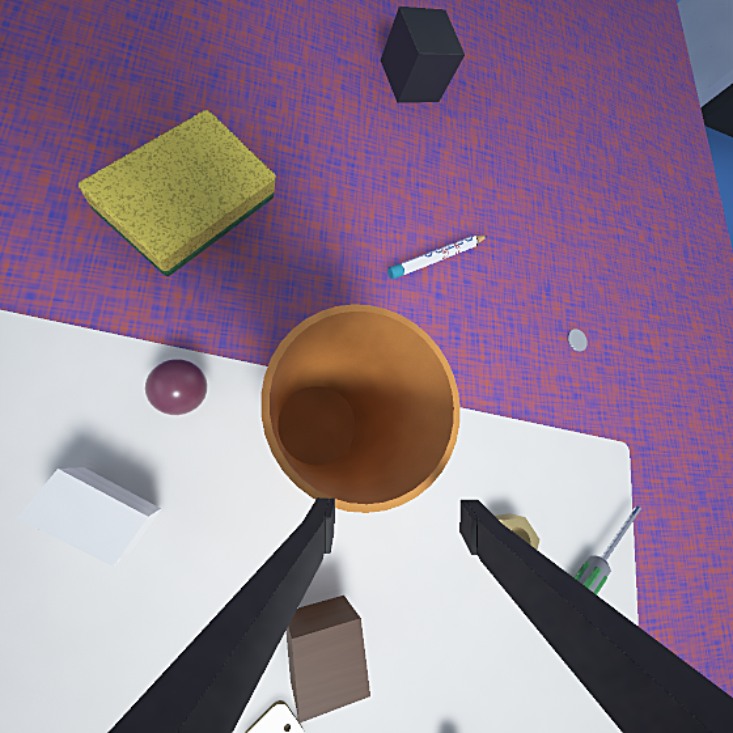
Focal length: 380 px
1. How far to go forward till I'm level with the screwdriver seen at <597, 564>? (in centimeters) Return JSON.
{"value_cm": 14.2}
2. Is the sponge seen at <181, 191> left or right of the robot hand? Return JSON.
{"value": "left"}
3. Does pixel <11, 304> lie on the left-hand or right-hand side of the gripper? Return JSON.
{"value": "left"}
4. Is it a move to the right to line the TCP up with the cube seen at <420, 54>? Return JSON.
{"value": true}
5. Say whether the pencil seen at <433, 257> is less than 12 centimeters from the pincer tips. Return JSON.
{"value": false}
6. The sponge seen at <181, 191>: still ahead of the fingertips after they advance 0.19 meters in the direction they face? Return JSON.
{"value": false}
